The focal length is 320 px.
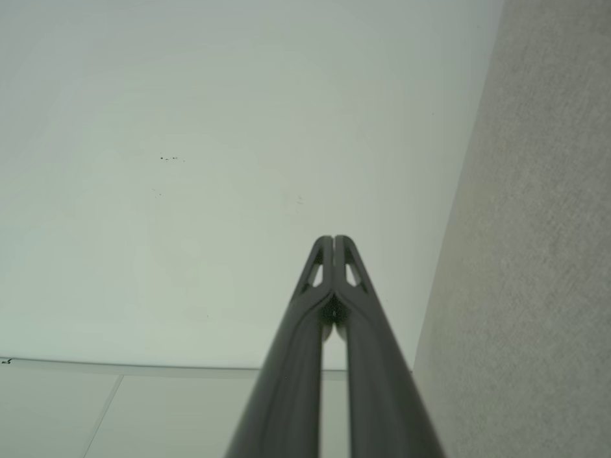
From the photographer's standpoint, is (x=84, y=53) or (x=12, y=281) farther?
(x=12, y=281)

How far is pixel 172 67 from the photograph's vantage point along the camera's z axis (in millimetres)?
531

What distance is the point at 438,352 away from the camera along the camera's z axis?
1.385ft

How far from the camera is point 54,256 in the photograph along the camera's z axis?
795mm

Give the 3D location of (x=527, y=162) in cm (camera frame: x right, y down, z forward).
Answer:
(15.9, -4.8, 21.3)

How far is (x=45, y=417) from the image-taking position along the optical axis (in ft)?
2.598

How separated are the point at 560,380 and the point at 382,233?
0.503 m

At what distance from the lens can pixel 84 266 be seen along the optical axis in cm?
80.7

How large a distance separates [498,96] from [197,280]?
736mm

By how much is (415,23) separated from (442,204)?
1.073 feet

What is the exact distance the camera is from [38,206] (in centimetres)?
71.7

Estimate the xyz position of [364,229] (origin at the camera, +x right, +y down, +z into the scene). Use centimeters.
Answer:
(12.8, 0.0, 67.5)

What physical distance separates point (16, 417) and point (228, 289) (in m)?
0.602

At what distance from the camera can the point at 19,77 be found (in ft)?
1.860

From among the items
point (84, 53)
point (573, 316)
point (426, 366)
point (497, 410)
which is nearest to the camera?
point (573, 316)

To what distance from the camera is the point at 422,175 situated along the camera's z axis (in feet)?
1.928

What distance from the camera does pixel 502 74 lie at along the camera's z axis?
0.818ft

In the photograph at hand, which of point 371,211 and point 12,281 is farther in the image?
point 12,281

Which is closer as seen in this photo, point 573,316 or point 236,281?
point 573,316

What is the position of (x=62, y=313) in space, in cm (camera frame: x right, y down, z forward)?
(-67.5, 23.5, 91.2)

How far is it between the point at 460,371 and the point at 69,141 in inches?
30.01

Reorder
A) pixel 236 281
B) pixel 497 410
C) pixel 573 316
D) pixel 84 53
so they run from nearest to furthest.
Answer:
pixel 573 316, pixel 497 410, pixel 84 53, pixel 236 281

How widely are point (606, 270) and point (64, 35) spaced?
29.14 inches
